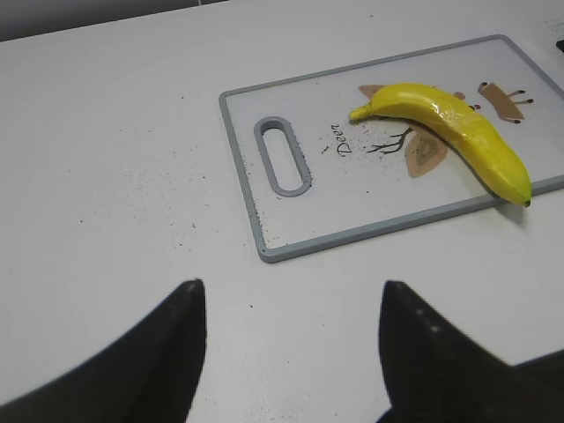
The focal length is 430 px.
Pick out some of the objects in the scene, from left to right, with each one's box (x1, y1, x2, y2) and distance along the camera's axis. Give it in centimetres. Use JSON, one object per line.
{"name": "white cutting board", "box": [220, 36, 564, 262], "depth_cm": 40.1}
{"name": "yellow banana", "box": [349, 84, 531, 206], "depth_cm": 40.1}

